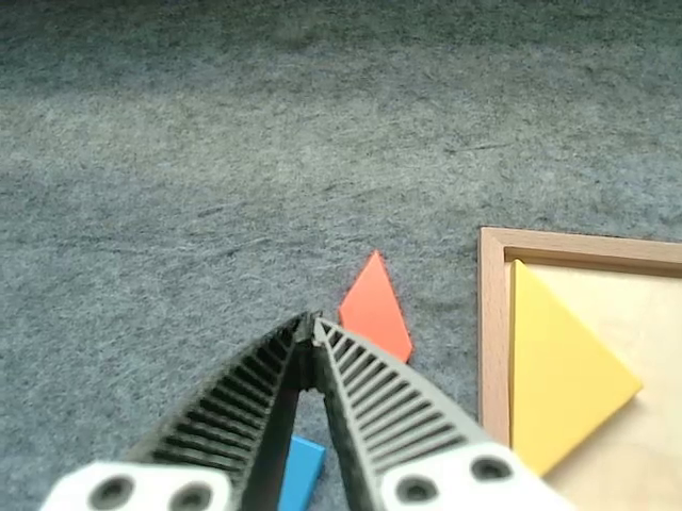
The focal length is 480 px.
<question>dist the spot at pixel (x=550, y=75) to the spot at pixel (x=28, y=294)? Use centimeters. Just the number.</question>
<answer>29.2</answer>
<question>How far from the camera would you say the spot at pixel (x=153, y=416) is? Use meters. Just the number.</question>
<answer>0.195</answer>
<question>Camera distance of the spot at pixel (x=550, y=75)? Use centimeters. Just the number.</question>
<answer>27.3</answer>
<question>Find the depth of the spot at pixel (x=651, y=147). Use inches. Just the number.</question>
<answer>9.7</answer>
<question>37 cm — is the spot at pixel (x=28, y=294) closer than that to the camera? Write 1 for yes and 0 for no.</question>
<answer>1</answer>
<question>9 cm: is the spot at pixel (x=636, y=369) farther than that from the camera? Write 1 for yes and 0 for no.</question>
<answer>1</answer>
